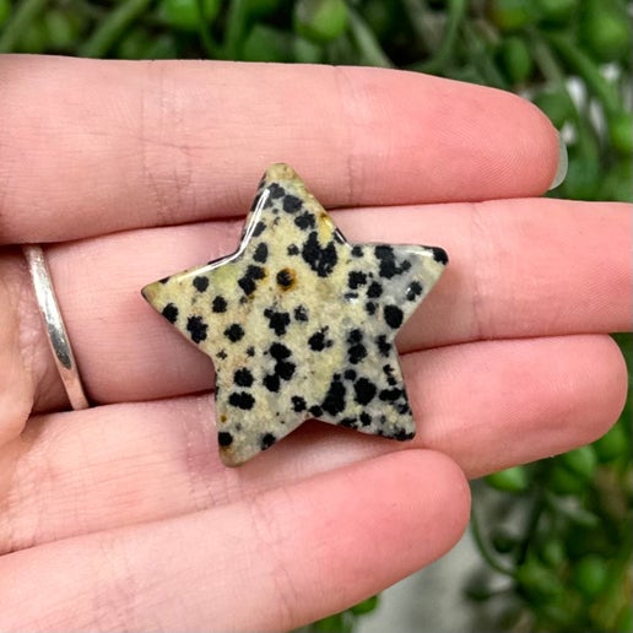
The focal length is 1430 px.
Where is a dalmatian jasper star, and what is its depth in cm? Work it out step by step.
Location: (299, 322)
Opposite edges: (270, 167), (322, 420)
Size in the image = sqrt((322 - 270)^2 + (420 - 167)^2) = 258 px
True size: about 3.0 cm
Distance = focal length * true size / size in the image = 1430 * 3.0 / 258 = 16.6 cm
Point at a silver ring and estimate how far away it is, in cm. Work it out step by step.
Location: (54, 326)
Opposite edges: (30, 244), (80, 409)
Size in the image = sqrt((80 - 30)^2 + (409 - 244)^2) = 172 px
True size: about 2.0 cm
Distance = focal length * true size / size in the image = 1430 * 2.0 / 172 = 16.6 cm
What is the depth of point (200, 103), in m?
0.169
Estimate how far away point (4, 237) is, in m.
0.167
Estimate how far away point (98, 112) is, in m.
0.167
